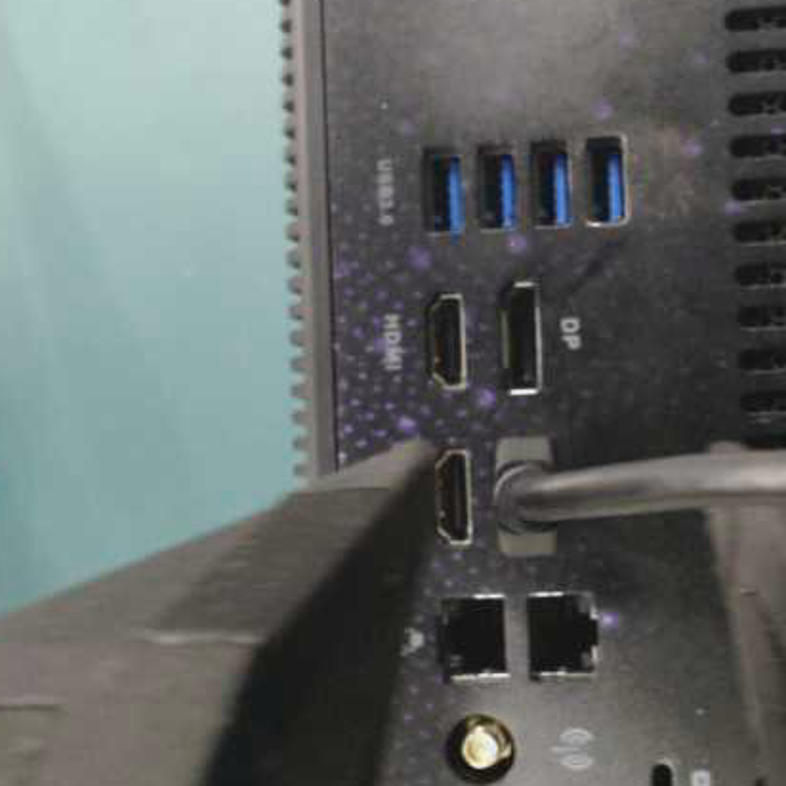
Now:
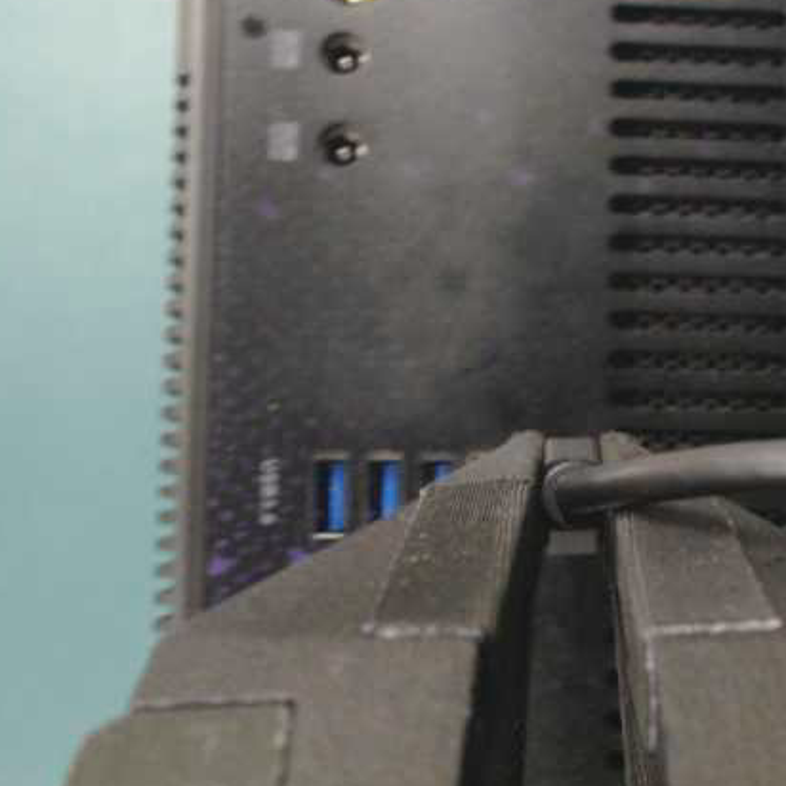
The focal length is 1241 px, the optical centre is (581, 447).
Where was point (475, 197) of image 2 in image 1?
out of view
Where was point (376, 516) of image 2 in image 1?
[495, 213]
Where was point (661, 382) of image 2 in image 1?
[785, 42]
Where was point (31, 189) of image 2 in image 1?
[215, 39]
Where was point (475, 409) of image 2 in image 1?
[588, 89]
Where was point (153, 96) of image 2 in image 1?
out of view
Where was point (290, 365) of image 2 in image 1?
[400, 62]
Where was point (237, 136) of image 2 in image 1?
out of view
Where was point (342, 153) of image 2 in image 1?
out of view
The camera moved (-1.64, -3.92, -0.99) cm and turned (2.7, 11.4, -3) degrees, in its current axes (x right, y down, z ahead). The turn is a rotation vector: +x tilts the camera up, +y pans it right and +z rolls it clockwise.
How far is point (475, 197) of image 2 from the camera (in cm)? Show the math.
Same point in image 1: out of view, so can't triangulate
Depth ≈ 19.3 cm
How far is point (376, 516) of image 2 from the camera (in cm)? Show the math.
Same point in image 1: (495, 213)
Lens distortion: small
Without the rotation = (495, 213) rotated by (-2.7, -11.4, 3) degrees = (253, 256)
Shift in y = 256 - 516 = -260 px
Pixels from centre = 256 - 447 = -191 px
Depth = (focal length · move down - pixels from centre · move ahead) / shift = (1241 · (-3.92) - (-191) · (-0.99)) / (-260) = (-4864.72 - 189.09) / (-260) = -5053.81 / (-260) = 19.4 cm
